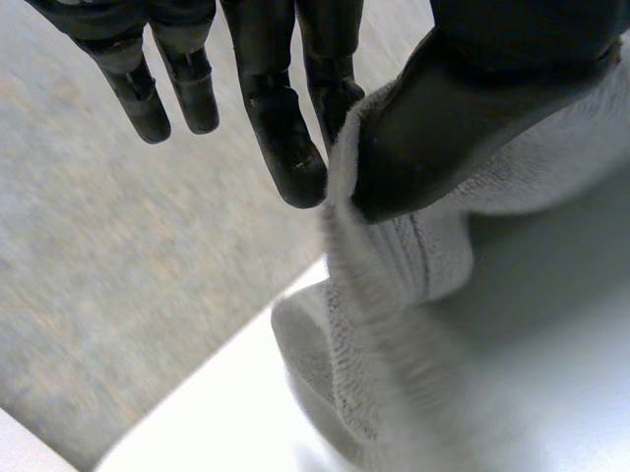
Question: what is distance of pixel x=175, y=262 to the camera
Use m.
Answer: I'd estimate 0.561 m.

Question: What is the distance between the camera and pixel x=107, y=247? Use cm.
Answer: It's about 52.8 cm away.

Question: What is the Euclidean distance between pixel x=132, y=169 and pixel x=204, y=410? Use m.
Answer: Looks like 0.334 m.

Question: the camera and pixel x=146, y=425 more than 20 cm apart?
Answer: Yes.

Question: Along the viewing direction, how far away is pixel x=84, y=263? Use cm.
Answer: Approximately 51.9 cm.

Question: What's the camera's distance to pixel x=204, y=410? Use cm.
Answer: 45.6 cm from the camera.

